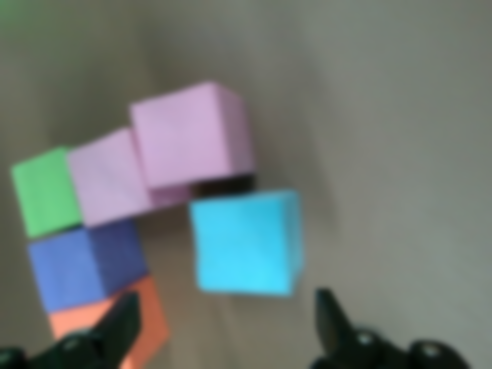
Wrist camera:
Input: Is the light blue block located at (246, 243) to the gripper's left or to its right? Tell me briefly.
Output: Going by the photo, right.
